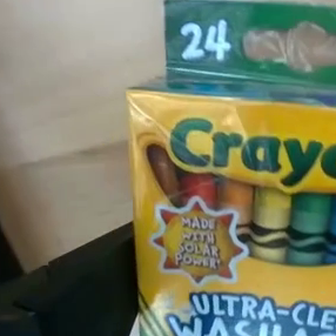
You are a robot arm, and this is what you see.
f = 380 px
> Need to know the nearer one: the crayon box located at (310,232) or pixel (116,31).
The crayon box located at (310,232).
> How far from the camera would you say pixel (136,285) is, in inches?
3.8 inches.
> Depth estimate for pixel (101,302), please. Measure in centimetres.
8.3 centimetres.
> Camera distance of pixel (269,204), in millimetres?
69 millimetres.
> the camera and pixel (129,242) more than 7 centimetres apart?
Yes.
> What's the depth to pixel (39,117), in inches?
4.8 inches.
